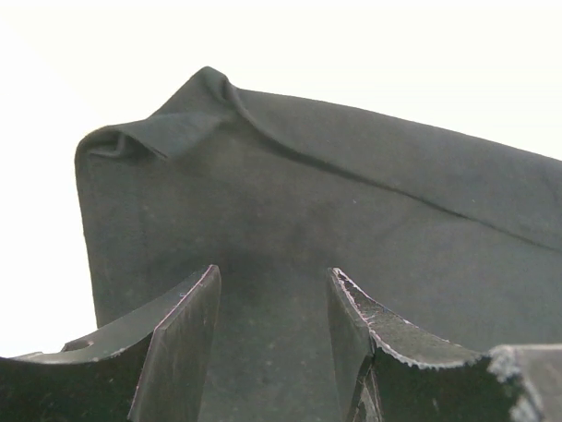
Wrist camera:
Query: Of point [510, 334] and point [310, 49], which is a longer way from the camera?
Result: Between point [510, 334] and point [310, 49], the one lying at greater depth is point [510, 334].
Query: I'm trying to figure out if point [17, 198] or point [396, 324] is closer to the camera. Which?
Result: Looking at point [17, 198] and point [396, 324], the camera sits closer to point [396, 324].
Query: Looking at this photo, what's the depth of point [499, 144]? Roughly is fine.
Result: The camera sees point [499, 144] at a depth of 227 millimeters.
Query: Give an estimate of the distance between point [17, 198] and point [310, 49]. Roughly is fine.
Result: Taking depth into account, point [17, 198] and point [310, 49] are 165 millimeters apart.
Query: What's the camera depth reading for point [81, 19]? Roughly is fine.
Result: Point [81, 19] has a depth from the camera of 174 millimeters.
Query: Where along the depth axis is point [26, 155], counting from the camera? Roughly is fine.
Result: The camera is separated from point [26, 155] by 171 millimeters.
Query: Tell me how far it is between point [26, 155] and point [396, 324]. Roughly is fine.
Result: The vector from point [26, 155] to point [396, 324] has a length of 178 millimeters.
